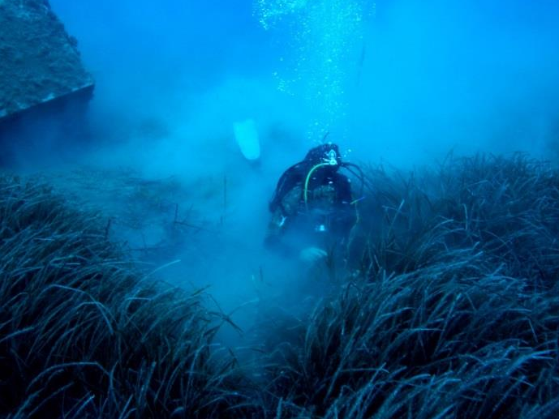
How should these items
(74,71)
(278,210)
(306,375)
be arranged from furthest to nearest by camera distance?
(74,71), (278,210), (306,375)

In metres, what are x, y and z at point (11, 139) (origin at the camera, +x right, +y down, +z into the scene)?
(-3.73, -0.98, 5.07)

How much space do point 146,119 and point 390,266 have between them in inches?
263

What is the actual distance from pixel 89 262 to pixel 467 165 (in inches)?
186

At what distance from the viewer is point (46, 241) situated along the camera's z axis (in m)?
2.42

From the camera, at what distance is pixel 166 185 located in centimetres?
534

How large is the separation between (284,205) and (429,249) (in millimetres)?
1879

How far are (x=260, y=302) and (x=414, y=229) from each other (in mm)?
1616

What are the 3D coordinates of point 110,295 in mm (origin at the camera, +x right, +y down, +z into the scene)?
(-1023, 522, 2210)

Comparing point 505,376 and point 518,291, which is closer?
point 505,376

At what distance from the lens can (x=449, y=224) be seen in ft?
11.1

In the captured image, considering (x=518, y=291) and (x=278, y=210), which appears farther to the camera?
(x=278, y=210)

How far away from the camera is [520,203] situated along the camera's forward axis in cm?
373

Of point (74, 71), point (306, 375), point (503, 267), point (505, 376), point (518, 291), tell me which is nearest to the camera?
point (505, 376)

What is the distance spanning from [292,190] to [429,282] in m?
2.43

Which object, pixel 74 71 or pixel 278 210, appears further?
pixel 74 71

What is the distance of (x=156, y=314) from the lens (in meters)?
2.10

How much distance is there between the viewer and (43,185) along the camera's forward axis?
11.2 feet

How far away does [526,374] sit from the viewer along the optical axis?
5.96ft

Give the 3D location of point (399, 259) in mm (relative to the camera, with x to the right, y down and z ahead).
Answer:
(948, 395, 2779)

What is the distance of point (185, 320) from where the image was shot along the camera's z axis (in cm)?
222

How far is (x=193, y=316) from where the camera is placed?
208 cm

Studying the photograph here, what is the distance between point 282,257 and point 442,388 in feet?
8.30
